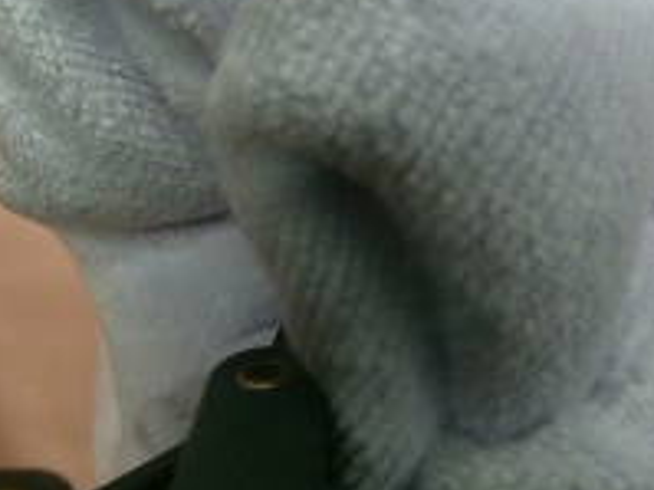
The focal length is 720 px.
The estimated depth of the spot at pixel <188, 73> from the camera is 7.6 cm.
The scene depth at the spot at pixel <70, 44> is 7.8 cm.
The spot at pixel <24, 110> and the spot at pixel <188, 27> are 2.4 cm apart.
The distance from the camera to the spot at pixel <188, 27> is 7.2 cm.
From where the picture was taken, the spot at pixel <73, 24> is about 7.7 cm away.
When the spot at pixel <563, 251> and the spot at pixel <24, 110> are compared by distance to the camera, the closer is the spot at pixel <563, 251>.
The distance between the lens and the spot at pixel <238, 429> is 6.9 cm.
The distance separating the spot at pixel <563, 251> and the spot at pixel <73, 24> is roughly 5.5 cm.
